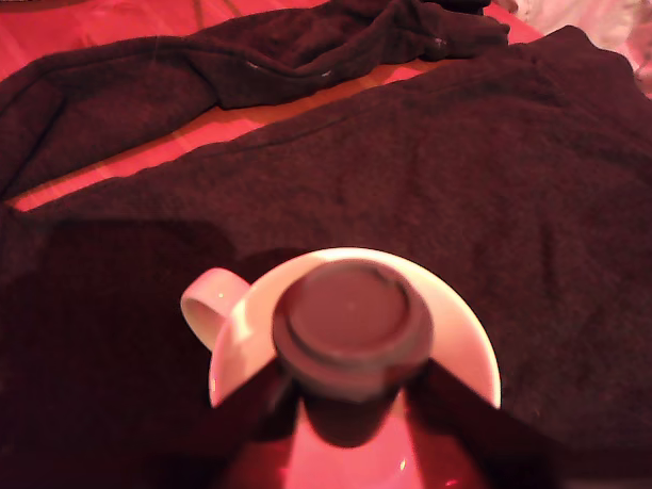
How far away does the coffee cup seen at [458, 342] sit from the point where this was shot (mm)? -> Approximately 150 millimeters.
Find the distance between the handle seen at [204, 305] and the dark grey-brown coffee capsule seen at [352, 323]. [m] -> Around 0.088 meters, point to point.
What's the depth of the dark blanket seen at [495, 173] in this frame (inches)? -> It's 11.6 inches away.
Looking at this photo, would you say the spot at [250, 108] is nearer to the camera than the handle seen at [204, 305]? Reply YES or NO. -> NO
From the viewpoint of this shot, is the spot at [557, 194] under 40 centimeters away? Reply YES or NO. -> YES
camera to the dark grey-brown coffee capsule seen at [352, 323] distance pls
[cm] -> Close to 9.2 centimeters.
